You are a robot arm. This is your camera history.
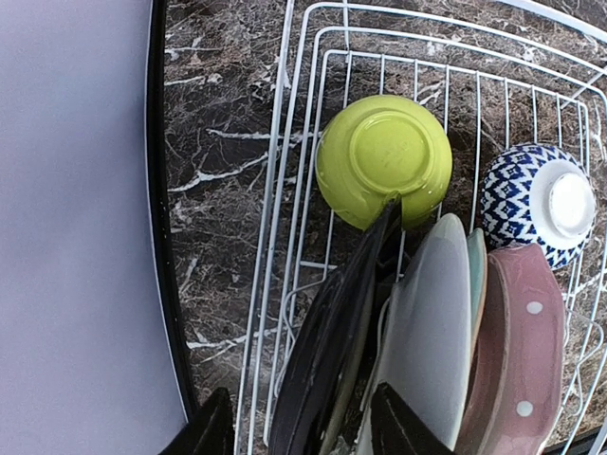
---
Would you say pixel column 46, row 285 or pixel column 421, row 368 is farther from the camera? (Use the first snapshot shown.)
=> Pixel column 46, row 285.
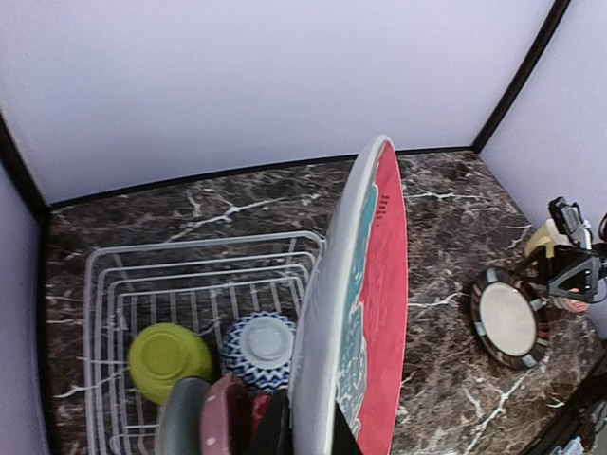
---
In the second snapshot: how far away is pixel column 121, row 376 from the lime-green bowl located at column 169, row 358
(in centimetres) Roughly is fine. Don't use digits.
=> Eleven centimetres.
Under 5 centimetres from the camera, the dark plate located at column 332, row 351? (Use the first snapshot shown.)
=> No.
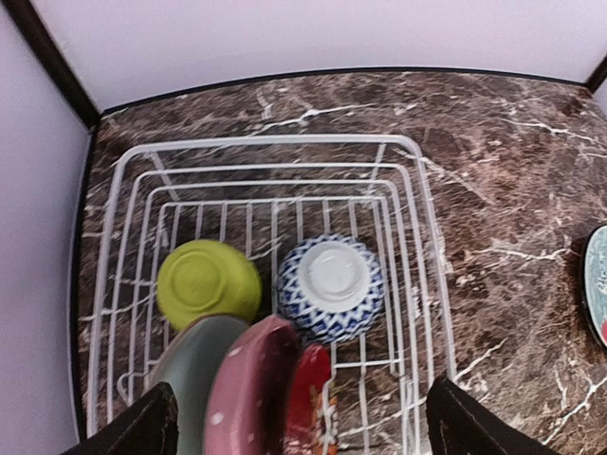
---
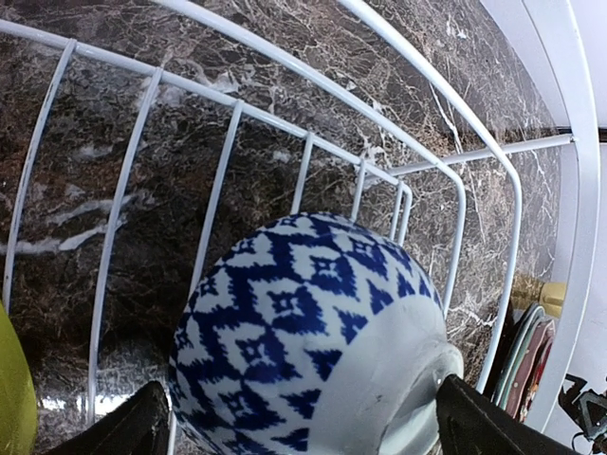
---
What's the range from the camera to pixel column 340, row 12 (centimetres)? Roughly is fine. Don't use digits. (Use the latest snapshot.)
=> Fifteen centimetres.
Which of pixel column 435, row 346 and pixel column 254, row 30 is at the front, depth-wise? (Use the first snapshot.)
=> Pixel column 435, row 346.
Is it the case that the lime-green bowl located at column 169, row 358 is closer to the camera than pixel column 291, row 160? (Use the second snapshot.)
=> Yes.
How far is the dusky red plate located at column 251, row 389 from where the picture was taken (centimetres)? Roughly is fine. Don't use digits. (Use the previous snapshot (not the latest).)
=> Sixteen centimetres.
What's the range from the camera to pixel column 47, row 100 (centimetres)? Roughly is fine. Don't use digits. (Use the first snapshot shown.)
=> Twenty-one centimetres.
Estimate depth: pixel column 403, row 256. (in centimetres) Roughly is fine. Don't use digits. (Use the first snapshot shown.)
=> Twenty-seven centimetres.
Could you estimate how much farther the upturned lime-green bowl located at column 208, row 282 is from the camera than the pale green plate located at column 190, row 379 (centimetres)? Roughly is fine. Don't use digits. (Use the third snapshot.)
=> Twelve centimetres.
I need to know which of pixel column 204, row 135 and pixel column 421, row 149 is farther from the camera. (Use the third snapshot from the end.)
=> Pixel column 421, row 149.
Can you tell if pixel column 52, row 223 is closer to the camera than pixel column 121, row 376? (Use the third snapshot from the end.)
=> No.
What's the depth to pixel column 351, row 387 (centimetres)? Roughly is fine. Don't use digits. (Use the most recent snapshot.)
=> Seven centimetres.
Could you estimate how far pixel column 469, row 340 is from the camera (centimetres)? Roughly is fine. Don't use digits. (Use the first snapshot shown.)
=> Nine centimetres.
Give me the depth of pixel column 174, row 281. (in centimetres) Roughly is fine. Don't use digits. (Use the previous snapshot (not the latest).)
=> Twenty-nine centimetres.
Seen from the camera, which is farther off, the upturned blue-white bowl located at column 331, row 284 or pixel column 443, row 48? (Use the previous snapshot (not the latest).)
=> Pixel column 443, row 48.
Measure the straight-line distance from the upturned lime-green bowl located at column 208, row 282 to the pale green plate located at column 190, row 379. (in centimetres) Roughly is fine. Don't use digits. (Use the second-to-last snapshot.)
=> Thirteen centimetres.
